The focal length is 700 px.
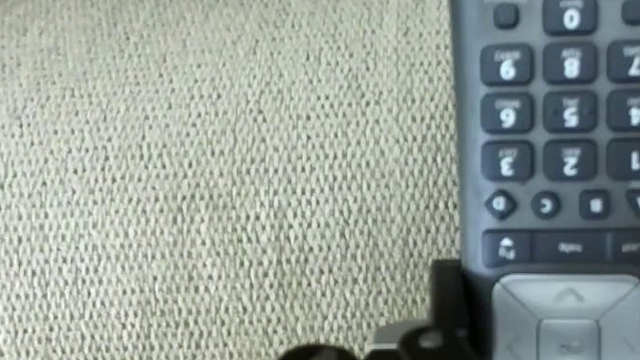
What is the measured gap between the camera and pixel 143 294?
0.765 feet

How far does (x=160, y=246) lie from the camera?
0.765 ft

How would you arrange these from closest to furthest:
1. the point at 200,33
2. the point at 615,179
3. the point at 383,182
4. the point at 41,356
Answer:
the point at 615,179 → the point at 383,182 → the point at 41,356 → the point at 200,33

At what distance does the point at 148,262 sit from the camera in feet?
0.77

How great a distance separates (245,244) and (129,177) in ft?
0.15

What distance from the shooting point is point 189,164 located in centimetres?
23.7

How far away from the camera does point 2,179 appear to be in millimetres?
252

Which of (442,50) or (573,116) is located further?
(442,50)

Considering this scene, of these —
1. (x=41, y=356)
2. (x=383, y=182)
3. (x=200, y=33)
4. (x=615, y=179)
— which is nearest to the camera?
(x=615, y=179)

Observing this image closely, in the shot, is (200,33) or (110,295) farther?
(200,33)

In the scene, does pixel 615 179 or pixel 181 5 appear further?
pixel 181 5

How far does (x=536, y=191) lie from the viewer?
0.14 m

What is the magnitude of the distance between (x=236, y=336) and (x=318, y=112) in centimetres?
7.6

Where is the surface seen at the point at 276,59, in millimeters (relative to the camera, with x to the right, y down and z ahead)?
(-14, -41, 248)

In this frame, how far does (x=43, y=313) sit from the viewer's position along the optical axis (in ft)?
0.79

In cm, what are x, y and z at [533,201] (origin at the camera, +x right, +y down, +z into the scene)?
(4.5, 0.5, 14.5)

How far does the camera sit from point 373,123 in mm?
226

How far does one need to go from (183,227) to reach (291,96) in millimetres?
55

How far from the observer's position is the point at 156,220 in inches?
9.26

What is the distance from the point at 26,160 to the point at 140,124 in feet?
0.13

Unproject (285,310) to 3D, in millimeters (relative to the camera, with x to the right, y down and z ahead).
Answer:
(-11, 41, 222)

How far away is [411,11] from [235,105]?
0.07 metres
